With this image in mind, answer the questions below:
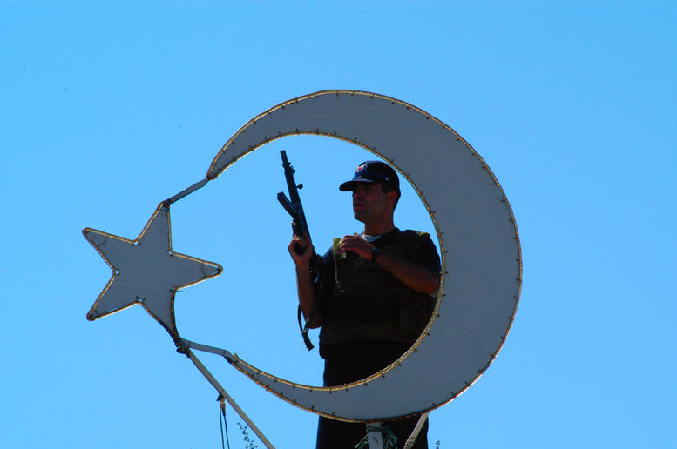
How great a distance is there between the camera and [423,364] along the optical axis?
14.9m

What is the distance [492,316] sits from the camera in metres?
14.9

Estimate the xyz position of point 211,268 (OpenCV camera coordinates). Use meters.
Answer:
(-0.82, 0.28, 14.99)

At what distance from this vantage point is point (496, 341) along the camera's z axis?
48.8ft

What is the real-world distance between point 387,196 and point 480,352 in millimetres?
1582

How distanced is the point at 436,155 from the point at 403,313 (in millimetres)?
1070

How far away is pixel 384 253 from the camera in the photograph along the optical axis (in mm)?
15070

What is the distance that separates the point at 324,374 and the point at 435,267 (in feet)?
3.56

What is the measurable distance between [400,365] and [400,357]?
0.10m

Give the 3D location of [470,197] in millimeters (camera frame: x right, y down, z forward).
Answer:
(859, -173, 15140)

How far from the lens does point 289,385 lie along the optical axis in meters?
14.9

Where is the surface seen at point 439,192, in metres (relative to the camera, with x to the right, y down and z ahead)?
(0.66, -0.21, 15.13)

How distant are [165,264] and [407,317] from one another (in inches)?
64.2

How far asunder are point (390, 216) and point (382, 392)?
1.55 m

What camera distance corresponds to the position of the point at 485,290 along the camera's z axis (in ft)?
49.1

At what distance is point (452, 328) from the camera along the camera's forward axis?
14.9 m

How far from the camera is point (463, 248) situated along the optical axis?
15.0 meters

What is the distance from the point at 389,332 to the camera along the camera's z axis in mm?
15311
